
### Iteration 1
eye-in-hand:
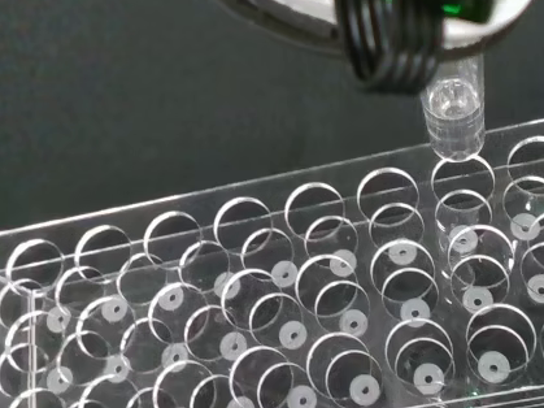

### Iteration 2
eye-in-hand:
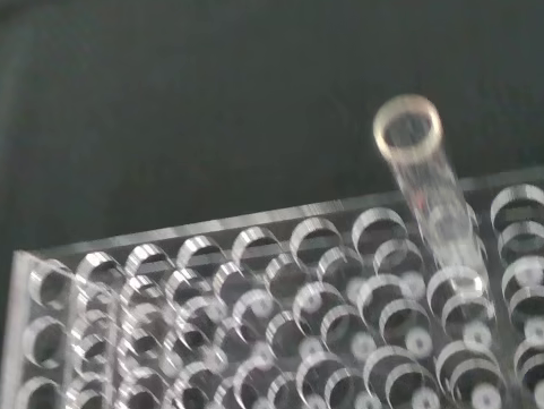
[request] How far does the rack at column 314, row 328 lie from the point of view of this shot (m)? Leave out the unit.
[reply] 0.298
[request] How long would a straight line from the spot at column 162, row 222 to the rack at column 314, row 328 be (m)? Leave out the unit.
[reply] 0.109
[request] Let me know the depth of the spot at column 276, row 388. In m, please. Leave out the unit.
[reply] 0.297
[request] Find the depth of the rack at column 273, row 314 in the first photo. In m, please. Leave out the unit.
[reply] 0.307
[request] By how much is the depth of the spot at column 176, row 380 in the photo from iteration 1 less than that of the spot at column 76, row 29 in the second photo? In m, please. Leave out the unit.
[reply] 0.129
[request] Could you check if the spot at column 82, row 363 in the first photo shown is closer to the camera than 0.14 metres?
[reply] No
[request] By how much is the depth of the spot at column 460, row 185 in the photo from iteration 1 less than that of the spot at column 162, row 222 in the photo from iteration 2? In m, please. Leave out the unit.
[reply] 0.061
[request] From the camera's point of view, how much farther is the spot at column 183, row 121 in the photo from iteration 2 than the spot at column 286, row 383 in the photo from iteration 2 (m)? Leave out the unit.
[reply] 0.086
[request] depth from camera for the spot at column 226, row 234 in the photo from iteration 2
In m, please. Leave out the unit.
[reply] 0.333
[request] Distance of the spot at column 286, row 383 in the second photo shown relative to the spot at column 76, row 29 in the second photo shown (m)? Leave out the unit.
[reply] 0.268
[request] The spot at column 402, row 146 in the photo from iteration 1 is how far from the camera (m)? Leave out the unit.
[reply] 0.324
